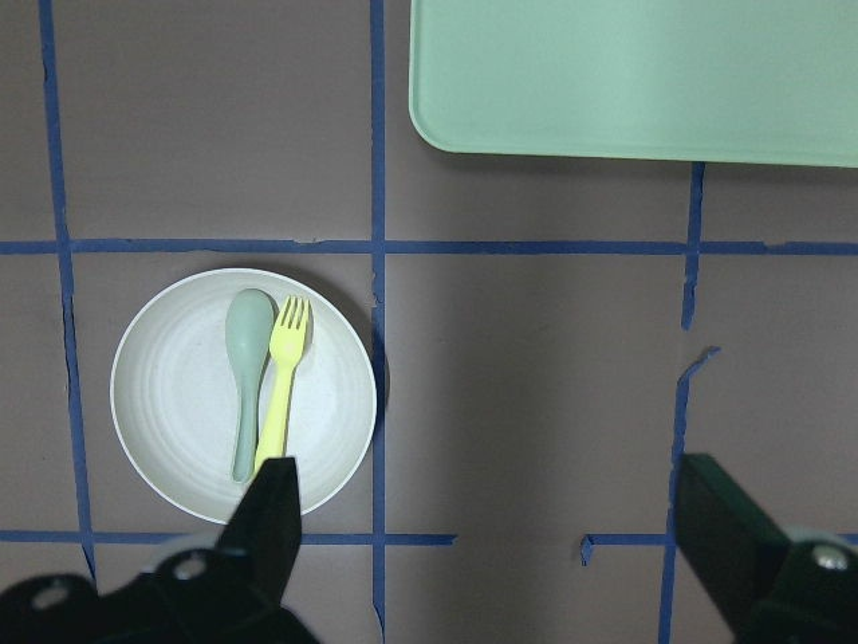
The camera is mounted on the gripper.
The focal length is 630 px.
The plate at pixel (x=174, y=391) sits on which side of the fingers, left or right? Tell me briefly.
The plate at pixel (x=174, y=391)? left.
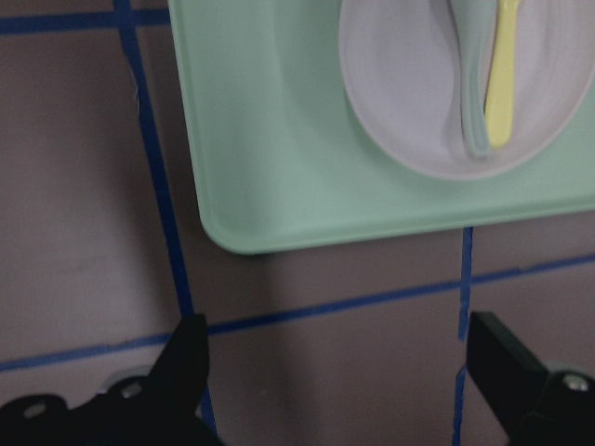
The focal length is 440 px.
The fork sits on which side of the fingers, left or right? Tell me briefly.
The fork? right.
